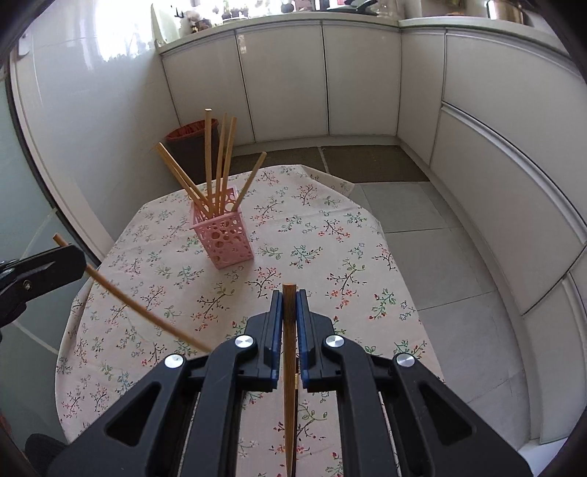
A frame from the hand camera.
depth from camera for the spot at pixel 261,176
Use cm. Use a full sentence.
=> The spot at pixel 261,176 lies at roughly 51.9 cm from the camera.
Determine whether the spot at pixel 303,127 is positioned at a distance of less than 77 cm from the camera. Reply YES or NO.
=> NO
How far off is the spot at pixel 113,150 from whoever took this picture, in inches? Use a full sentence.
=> The camera sees the spot at pixel 113,150 at a depth of 22.1 in.
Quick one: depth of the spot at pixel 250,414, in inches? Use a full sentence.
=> The spot at pixel 250,414 lies at roughly 8.2 in from the camera.
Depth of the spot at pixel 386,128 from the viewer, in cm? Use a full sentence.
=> The z-distance from the camera to the spot at pixel 386,128 is 108.2 cm.
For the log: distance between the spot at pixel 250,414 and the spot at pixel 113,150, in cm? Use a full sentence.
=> The straight-line distance between the spot at pixel 250,414 and the spot at pixel 113,150 is 84.8 cm.
